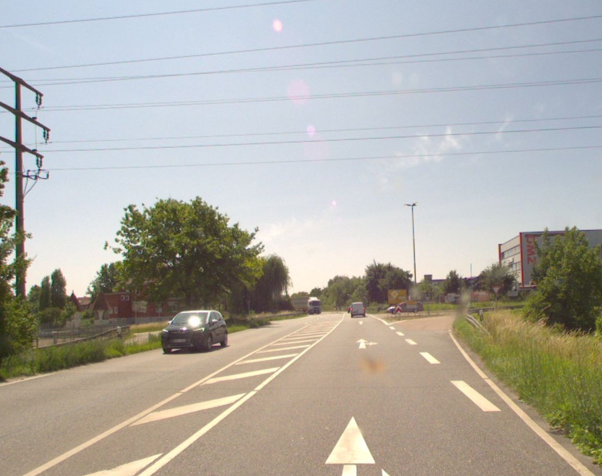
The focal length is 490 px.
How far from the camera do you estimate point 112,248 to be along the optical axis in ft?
151

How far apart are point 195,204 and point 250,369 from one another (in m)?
35.8

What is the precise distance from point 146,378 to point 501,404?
25.5ft

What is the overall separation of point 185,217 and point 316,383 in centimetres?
3654

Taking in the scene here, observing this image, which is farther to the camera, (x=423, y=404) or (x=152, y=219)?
(x=152, y=219)

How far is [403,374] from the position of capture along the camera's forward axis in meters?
10.2

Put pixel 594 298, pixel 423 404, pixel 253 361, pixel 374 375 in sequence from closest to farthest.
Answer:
1. pixel 423 404
2. pixel 374 375
3. pixel 253 361
4. pixel 594 298

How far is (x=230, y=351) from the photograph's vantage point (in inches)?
705

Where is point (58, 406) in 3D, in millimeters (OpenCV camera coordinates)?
(-3899, 2746, 8336)

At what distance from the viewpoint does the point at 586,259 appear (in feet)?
138

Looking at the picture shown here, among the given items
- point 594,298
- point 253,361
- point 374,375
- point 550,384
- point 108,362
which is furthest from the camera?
point 594,298

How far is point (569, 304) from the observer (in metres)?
40.6

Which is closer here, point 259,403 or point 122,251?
point 259,403

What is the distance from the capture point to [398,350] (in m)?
15.6

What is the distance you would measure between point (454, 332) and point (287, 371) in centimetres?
1412

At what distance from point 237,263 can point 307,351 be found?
103ft

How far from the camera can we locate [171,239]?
1757 inches

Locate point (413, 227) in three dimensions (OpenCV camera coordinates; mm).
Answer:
(14015, -1209, 59054)

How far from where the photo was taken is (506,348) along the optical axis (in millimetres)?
12033

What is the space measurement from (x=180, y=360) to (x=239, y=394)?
286 inches

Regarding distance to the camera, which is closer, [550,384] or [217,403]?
[550,384]

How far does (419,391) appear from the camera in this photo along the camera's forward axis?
812 centimetres

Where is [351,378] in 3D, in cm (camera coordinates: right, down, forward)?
(109, 289, 991)
